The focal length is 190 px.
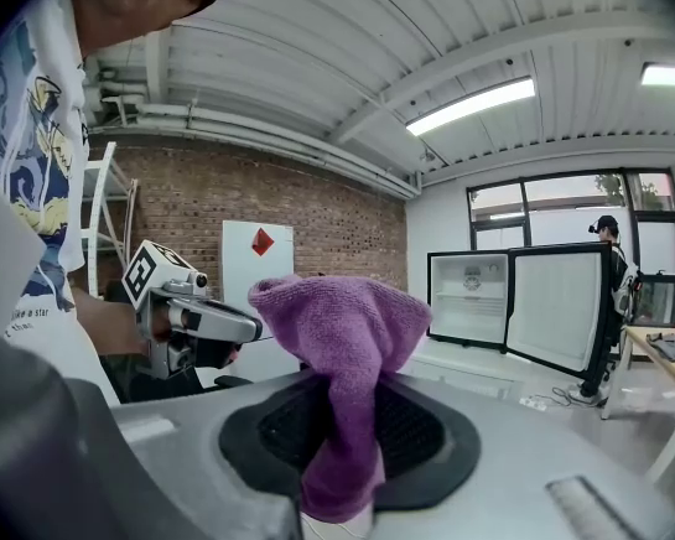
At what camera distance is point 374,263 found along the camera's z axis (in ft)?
8.987

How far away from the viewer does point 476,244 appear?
8.217 ft

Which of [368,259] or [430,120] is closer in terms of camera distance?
[430,120]

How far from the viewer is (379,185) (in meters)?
2.580

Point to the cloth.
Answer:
[344, 341]

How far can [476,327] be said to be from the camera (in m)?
0.841

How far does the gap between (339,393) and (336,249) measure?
88.89 inches

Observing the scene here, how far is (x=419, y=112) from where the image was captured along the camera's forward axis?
1516mm

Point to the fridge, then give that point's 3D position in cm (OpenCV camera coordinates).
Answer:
(468, 299), at (72.2, 15.5, 88.1)

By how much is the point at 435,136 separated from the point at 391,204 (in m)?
1.290

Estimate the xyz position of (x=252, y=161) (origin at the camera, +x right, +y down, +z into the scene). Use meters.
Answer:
(-0.864, -1.088, 1.677)

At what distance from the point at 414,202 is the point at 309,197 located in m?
2.019

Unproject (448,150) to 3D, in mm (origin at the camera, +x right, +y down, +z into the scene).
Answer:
(1490, -1672, 2084)

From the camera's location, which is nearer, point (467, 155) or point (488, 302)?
point (488, 302)

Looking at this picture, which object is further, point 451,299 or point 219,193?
point 219,193

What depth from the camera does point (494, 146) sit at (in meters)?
1.753

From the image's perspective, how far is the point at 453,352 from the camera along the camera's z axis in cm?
70.0

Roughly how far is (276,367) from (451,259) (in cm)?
133.6

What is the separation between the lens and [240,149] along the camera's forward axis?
63.01 inches
